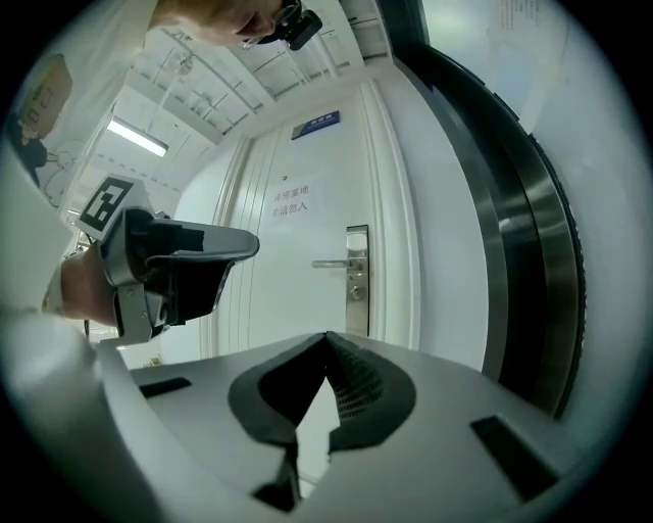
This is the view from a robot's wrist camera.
**Question:** Give the depth of the blue sign seen at column 317, row 125 relative to the camera. [cm] No need to be exact.
**Answer:** about 66 centimeters

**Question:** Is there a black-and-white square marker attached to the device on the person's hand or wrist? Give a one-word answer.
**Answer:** Yes

**Question:** Tell me the distance from the viewpoint to the spot at pixel column 466, row 230. [cm] No need to be exact.
**Answer:** about 32 centimeters

**Question:** How far does the spot at pixel column 312, row 305 lie from the point of view of this shot in cm? No need to be exact.
**Answer:** about 50 centimeters

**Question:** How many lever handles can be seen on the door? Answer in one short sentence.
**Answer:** There is one lever handle on the door.

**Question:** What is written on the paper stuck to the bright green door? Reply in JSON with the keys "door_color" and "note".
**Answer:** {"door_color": "white, not green", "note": "two lines of red Chinese characters on a paper"}

**Question:** Determine the distance from the blue sign seen at column 317, row 125 to the spot at pixel column 339, row 200. [cm] No need to be exact.
**Answer:** about 52 centimeters

